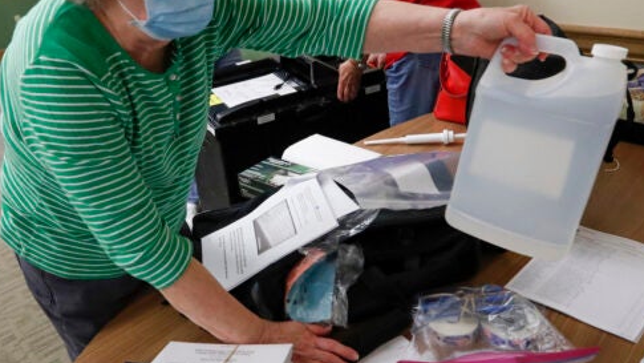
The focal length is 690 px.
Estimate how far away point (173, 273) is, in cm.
84.5
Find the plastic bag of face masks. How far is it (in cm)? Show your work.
Pixel: (487, 341)
Opposite edges: (413, 327), (594, 357)
Size in pixels = sqrt((594 - 413)^2 + (357 - 327)^2) = 183 px
Actual size ≈ 23.4 cm
Distance = focal length * actual size / size in pixels = 690 * 23.4 / 183 = 88.2 cm
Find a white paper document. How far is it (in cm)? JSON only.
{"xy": [603, 282], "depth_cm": 98.2}
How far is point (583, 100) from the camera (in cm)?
83.0
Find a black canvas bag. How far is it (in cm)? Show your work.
Pixel: (381, 277)
Opposite edges: (195, 255), (495, 250)
Size in pixels = sqrt((495 - 195)^2 + (255 - 250)^2) = 300 px
Actual size ≈ 42.6 cm
Distance = focal length * actual size / size in pixels = 690 * 42.6 / 300 = 98.0 cm
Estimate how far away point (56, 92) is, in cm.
78.2
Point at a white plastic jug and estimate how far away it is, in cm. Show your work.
Pixel: (537, 150)
Opposite edges: (489, 241), (595, 47)
Size in pixels = sqrt((595 - 489)^2 + (241 - 47)^2) = 221 px
Actual size ≈ 27.9 cm
Distance = focal length * actual size / size in pixels = 690 * 27.9 / 221 = 87.1 cm
